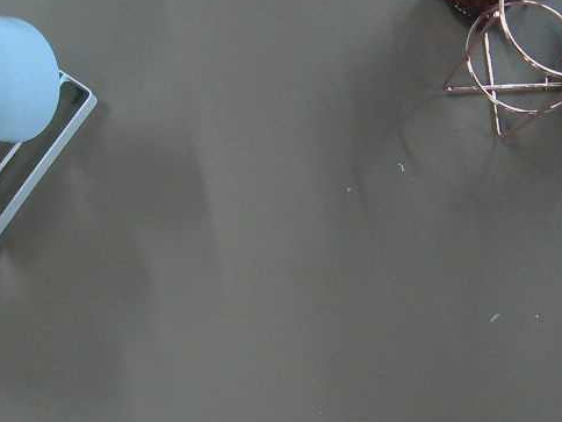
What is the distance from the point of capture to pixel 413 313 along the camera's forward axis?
1.337ft

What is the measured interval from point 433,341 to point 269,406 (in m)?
0.132

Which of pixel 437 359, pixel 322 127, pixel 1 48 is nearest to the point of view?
pixel 1 48

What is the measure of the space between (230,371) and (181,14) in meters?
0.286

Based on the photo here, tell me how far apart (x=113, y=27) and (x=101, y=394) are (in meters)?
0.287

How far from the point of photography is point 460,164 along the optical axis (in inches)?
16.96

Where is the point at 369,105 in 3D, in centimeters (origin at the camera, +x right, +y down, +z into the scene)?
(7.2, -8.5, 43.8)

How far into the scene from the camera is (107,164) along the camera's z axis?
424 mm

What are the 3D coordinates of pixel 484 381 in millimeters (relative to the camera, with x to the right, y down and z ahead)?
(154, 129, 399)

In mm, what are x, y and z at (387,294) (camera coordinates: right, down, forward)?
(81, 64, 410)

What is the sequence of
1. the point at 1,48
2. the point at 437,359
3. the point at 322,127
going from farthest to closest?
the point at 322,127 → the point at 437,359 → the point at 1,48

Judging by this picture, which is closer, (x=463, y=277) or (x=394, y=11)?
(x=463, y=277)

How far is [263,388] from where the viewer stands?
0.395m

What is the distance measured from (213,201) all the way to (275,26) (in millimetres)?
154

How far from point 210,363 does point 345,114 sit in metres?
0.220

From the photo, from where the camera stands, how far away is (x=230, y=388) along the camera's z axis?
39.4 centimetres

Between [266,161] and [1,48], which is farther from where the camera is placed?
[266,161]

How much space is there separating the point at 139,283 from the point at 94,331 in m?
0.048

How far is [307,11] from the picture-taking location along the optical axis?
45.2 centimetres

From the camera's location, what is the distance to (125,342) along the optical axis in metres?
0.399

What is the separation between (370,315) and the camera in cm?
40.7

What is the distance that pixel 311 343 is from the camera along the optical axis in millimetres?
402

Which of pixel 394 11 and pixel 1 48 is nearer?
pixel 1 48
